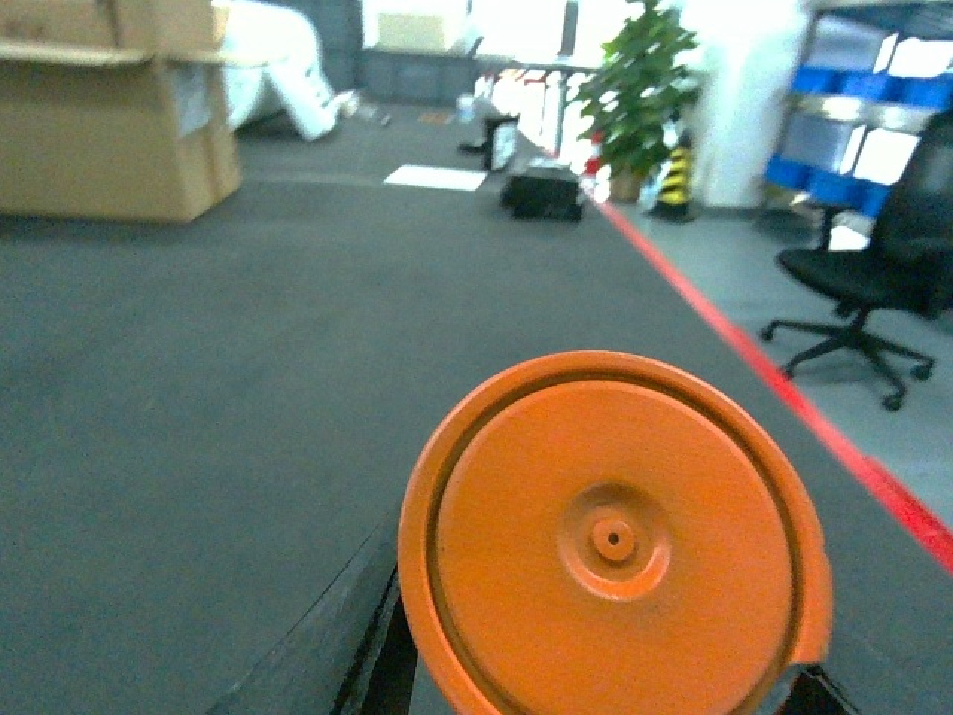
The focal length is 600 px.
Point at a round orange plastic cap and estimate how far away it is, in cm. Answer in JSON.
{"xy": [611, 544], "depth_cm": 6.8}
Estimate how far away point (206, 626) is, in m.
0.35
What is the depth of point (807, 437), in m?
0.57
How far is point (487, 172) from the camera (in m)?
1.51
